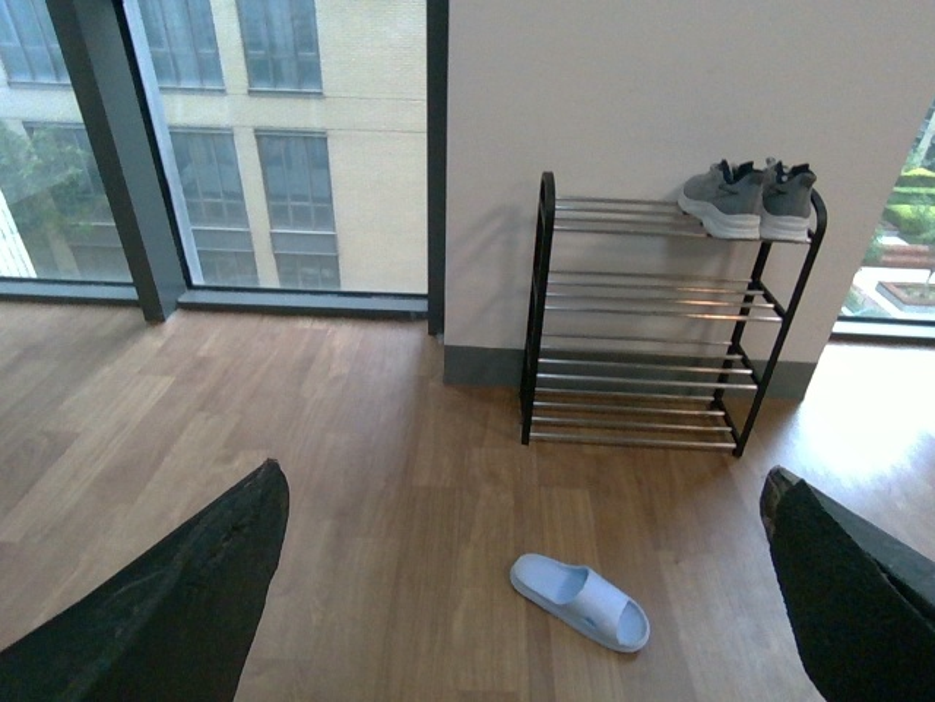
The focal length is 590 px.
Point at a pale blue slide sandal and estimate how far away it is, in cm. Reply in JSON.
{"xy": [573, 593], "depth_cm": 78.3}
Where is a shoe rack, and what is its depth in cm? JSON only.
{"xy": [690, 402], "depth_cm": 121.6}
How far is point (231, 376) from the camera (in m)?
1.314
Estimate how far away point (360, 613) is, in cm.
81.1
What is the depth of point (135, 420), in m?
1.179
